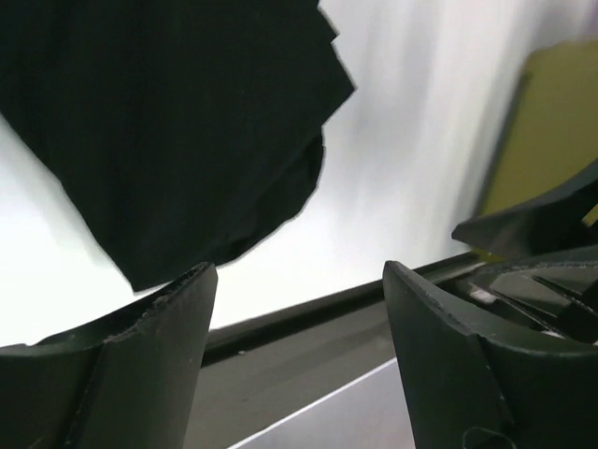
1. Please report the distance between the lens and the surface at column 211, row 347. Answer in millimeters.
340 millimeters, roughly.
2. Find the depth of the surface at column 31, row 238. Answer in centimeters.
Around 22.2 centimeters.
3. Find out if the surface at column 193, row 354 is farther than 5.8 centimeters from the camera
Yes
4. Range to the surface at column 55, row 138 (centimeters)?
The depth is 19.7 centimeters.
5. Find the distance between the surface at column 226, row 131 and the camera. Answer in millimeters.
That's 242 millimeters.
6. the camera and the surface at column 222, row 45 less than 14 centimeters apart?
No
